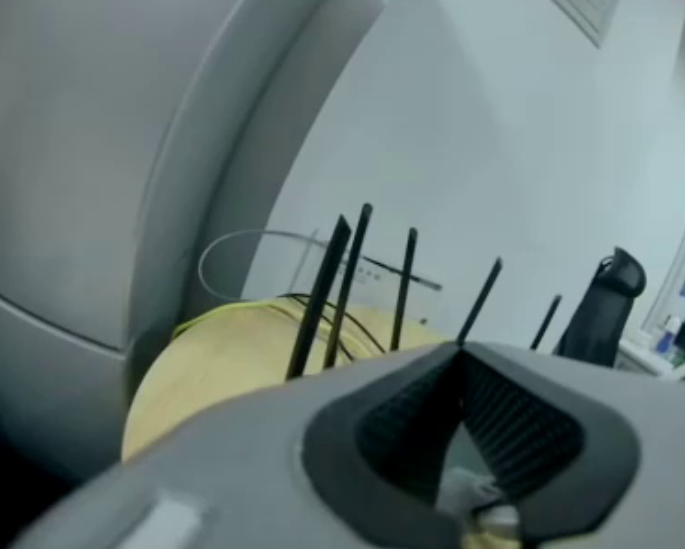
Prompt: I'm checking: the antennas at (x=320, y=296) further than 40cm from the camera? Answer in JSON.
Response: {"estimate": false}

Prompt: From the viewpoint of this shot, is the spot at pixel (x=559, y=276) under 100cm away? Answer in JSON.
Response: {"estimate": true}

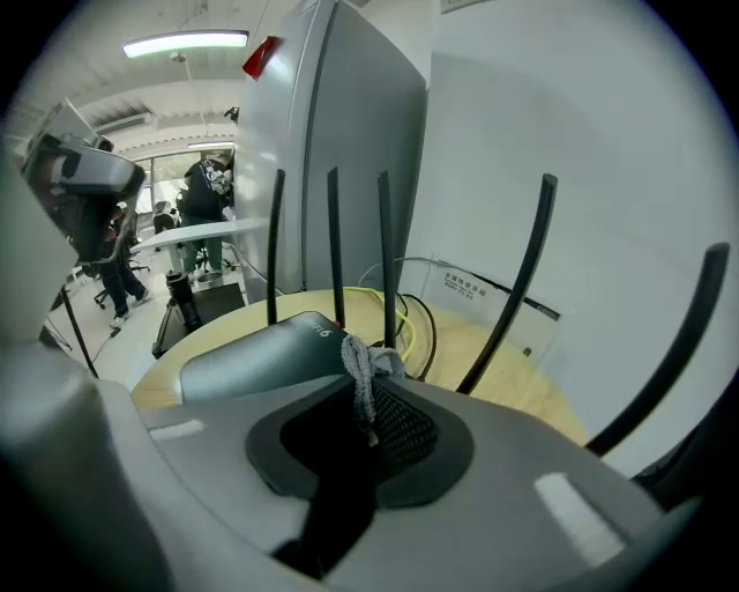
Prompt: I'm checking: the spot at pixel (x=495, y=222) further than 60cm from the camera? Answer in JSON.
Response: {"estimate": false}

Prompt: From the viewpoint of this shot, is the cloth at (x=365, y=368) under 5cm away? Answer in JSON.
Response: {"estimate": false}

